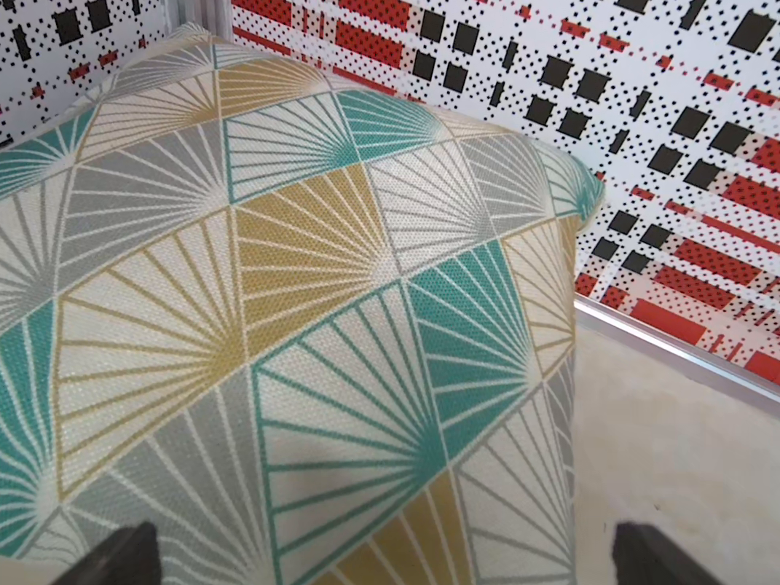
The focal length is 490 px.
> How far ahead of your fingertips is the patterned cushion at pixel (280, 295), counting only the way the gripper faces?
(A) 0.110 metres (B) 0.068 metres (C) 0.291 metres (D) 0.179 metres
A
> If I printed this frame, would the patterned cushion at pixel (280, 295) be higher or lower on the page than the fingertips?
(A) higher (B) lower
A
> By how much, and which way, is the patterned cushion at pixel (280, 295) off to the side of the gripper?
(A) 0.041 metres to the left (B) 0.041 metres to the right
A
